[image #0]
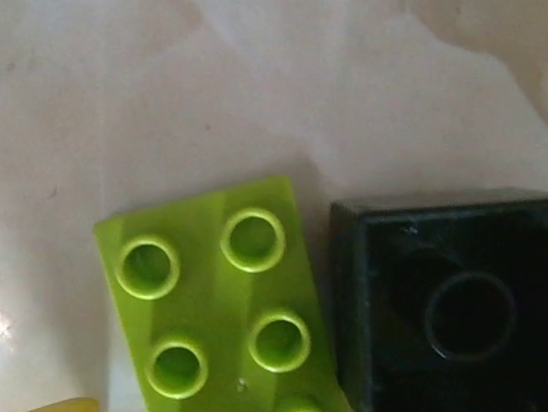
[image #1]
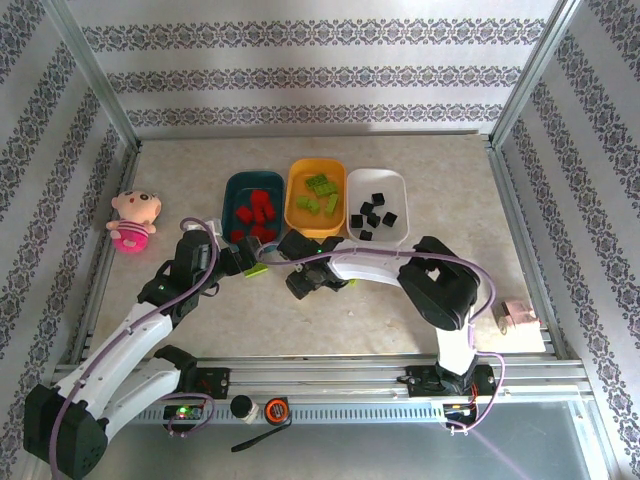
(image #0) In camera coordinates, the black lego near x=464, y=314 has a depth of 74 mm.
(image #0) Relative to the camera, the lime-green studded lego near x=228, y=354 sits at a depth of 81 mm.
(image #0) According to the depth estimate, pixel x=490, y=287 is 73 mm from the camera.
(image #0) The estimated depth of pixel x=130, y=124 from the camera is 88 mm.
